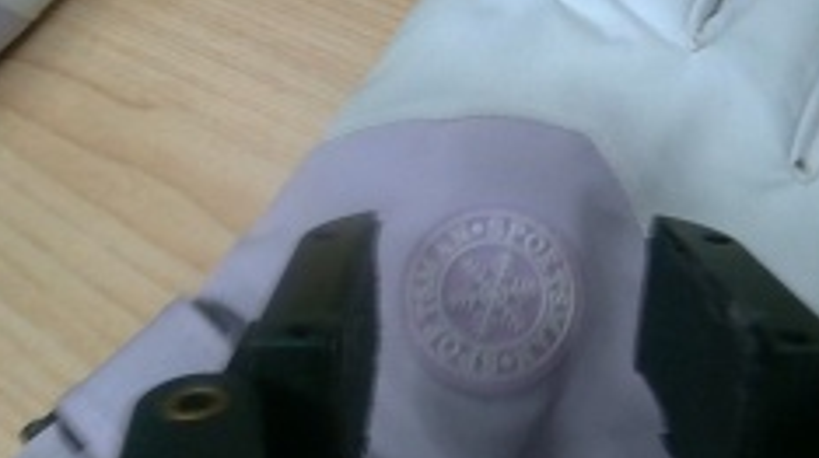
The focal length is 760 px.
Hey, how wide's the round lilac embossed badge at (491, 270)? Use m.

0.024 m

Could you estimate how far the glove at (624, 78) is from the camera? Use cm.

13.0 cm

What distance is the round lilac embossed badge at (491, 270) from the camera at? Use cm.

10.7 cm

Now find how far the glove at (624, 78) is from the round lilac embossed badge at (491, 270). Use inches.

1.8 in

